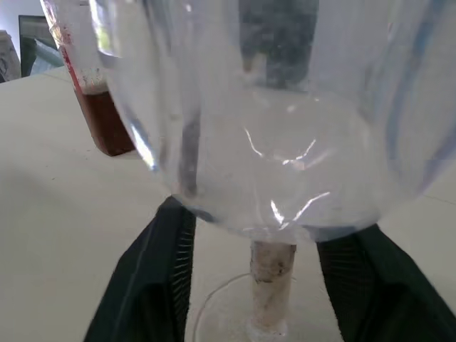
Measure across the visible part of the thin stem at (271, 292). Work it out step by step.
Physical size: about 1.3 cm
Endpoints: (252, 291), (288, 293)
Size in pixels = sqrt((288 - 252)^2 + (293 - 291)^2) = 36 px
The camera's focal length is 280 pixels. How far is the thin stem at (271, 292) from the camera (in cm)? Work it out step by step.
Distance = focal length * physical size / size in pixels = 280 * 1.3 / 36 = 10.1 cm
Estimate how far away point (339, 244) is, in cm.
7.2
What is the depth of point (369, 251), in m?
0.07
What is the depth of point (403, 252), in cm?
6.8
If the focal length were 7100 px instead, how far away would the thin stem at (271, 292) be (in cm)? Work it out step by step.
Distance = focal length * physical size / size in pixels = 7100 * 1.3 / 36 = 256.4 cm
